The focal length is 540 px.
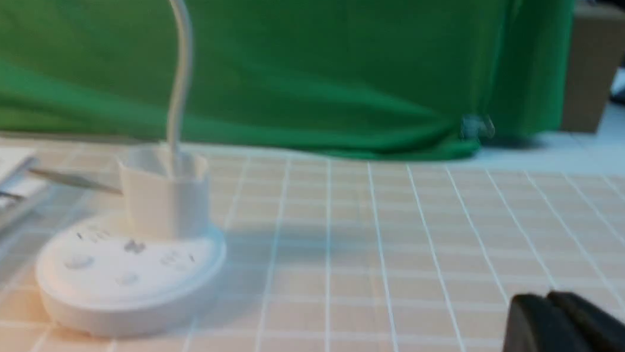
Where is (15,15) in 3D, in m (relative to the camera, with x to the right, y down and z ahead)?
(-0.320, -0.173, 0.611)

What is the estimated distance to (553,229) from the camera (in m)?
0.540

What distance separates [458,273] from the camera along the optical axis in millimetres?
463

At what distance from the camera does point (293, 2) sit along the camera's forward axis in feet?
1.990

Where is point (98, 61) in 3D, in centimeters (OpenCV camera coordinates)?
(-23.9, -12.8, 62.8)

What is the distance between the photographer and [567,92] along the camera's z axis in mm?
761

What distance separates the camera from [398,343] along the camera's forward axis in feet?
1.253

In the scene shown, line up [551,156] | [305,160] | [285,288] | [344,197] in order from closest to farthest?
[285,288]
[344,197]
[305,160]
[551,156]

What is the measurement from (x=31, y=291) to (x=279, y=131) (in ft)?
1.097

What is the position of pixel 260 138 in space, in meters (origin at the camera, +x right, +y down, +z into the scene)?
(-0.063, -0.046, 0.664)

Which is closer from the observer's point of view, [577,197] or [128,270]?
[128,270]

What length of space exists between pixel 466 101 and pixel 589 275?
0.266m

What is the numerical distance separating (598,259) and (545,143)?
0.953 feet

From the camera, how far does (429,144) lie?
0.666 m

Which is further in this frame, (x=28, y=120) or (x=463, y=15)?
(x=28, y=120)

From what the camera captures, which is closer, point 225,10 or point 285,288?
point 285,288

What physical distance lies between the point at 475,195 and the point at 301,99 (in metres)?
0.233

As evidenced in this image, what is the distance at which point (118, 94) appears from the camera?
0.645 meters

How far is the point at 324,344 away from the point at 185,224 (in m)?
0.142

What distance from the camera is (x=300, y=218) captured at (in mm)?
528

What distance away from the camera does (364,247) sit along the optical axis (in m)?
0.491

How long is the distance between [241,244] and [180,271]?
3.77 inches

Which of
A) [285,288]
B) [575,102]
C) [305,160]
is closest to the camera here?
[285,288]
